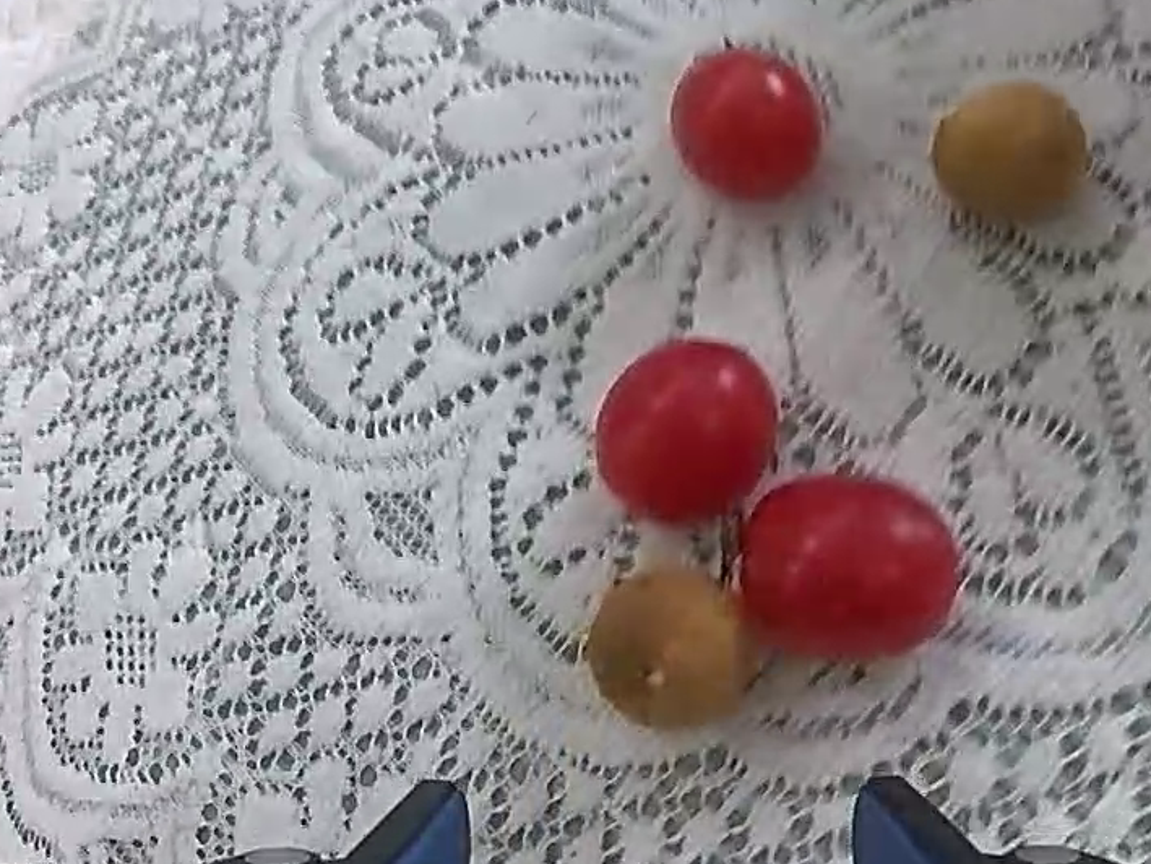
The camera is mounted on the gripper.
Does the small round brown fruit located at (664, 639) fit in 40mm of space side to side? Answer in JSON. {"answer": true}
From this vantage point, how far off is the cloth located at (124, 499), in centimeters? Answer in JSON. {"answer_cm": 25.6}
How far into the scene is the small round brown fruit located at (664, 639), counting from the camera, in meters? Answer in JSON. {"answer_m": 0.187}
